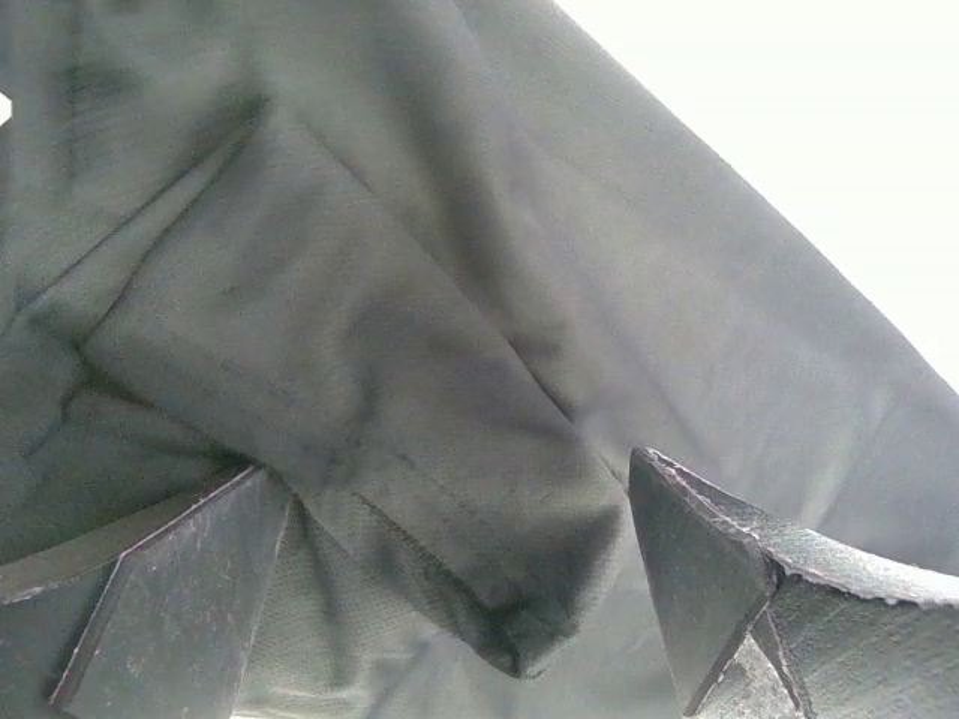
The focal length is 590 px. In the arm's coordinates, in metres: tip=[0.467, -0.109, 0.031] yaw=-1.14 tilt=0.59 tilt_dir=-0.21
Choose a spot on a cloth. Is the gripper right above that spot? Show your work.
Cloth: pixel (400, 255)
Going straight down, the gripper lands at: (457, 460)
Gap right in the picture ≈ -0.010 m
Gap up in the picture ≈ 0.052 m
Picture right, in the arm's axes = (cos(yaw), sin(yaw)) = (cos(-1.14), sin(-1.14)) = (0.418, -0.909)
Picture up, in the arm's axes = (-sin(yaw), cos(yaw)) = (0.909, 0.418)
Move = gap right × picture right + gap up × picture up = -0.010 × (0.418, -0.909) + 0.052 × (0.909, 0.418) = (0.043, 0.031) m
Target = tip + move = (0.467, -0.109) + (0.043, 0.031) = (0.510, -0.078) m
Length of the move = √(0.043² + 0.031²) = 0.053 m
Lined up (within 0.02 m)? 0.053 ≥ 0.02, so no
